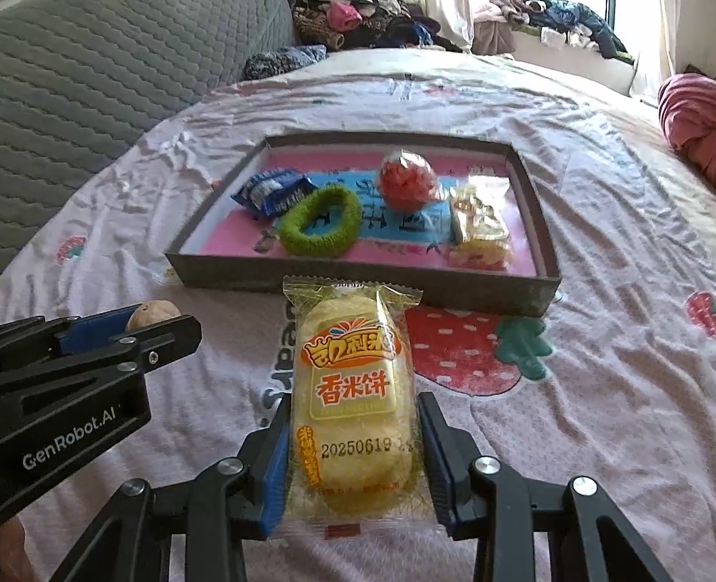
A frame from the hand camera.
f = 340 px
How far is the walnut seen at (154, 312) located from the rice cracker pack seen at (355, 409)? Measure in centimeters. 10.9 cm
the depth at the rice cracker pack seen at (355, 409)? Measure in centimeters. 9.5 cm
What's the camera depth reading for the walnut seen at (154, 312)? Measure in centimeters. 13.8 cm
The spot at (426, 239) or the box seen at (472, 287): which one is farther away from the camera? The spot at (426, 239)
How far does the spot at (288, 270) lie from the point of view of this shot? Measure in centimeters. 23.0 cm
